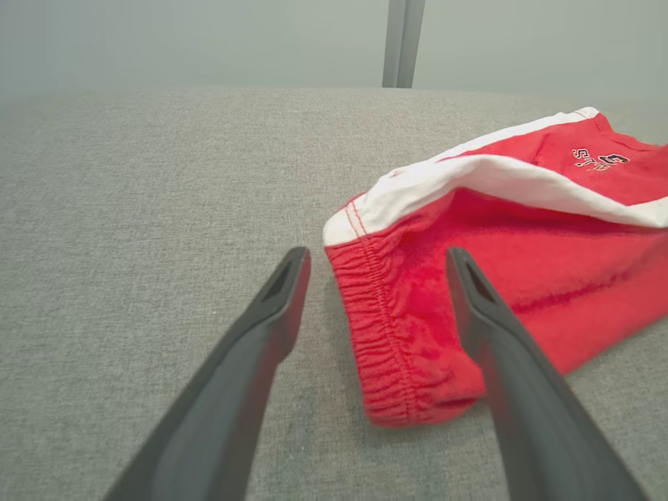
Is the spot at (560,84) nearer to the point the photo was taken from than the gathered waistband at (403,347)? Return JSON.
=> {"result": false}
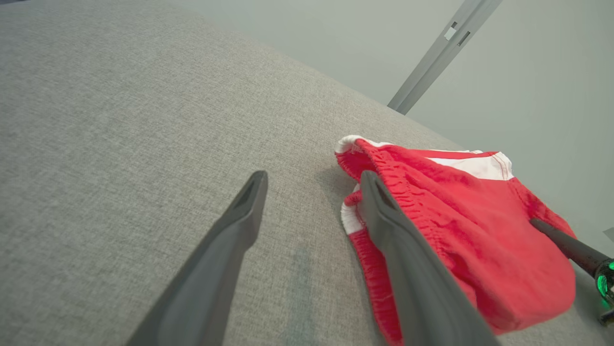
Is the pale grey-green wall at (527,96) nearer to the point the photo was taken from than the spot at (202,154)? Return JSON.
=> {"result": false}
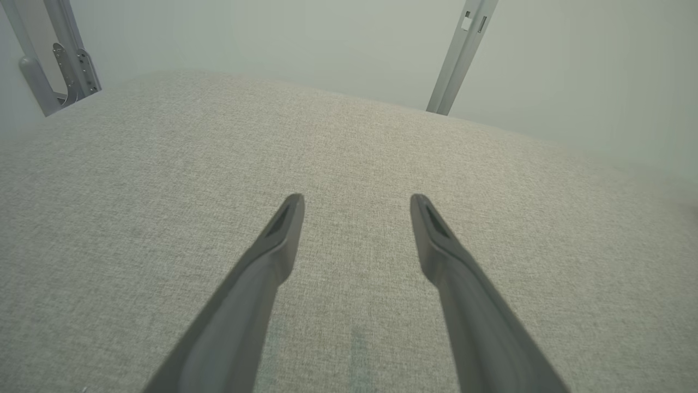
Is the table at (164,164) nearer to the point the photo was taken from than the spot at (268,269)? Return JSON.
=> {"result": false}
